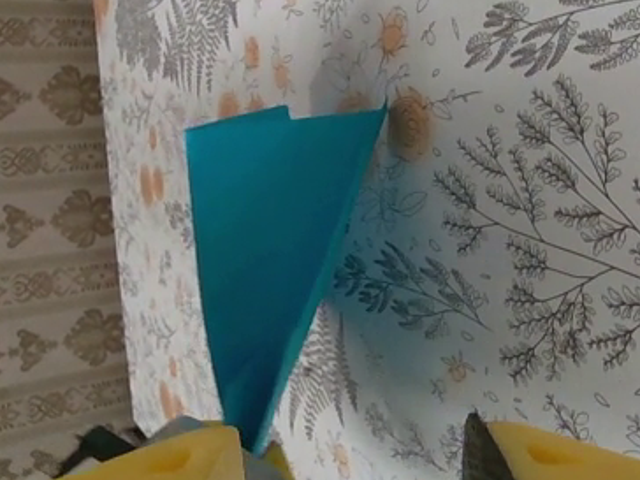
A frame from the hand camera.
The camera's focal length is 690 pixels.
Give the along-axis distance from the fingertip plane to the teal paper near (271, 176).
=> 19.7 centimetres
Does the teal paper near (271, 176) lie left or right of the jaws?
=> left
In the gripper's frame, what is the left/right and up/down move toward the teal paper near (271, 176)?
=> 3.3 centimetres left and 4.5 centimetres down
